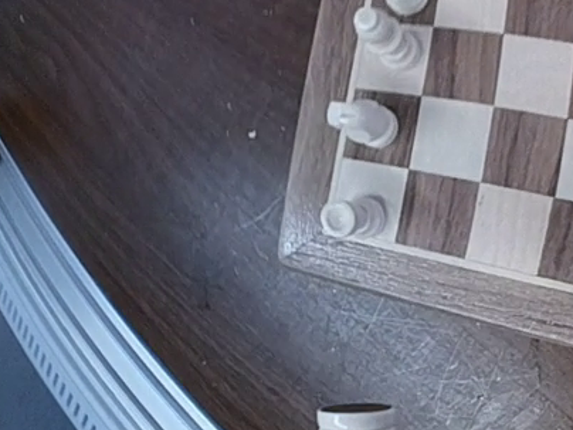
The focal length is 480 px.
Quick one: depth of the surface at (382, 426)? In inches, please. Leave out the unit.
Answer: 3.4
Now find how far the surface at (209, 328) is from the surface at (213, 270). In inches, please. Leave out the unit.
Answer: 1.4
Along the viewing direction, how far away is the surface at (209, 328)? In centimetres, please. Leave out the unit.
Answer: 27.5
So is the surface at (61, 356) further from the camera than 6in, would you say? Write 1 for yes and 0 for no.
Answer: 1
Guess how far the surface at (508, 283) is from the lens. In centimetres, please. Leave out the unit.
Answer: 16.9
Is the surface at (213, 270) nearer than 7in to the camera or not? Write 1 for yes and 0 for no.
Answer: 0
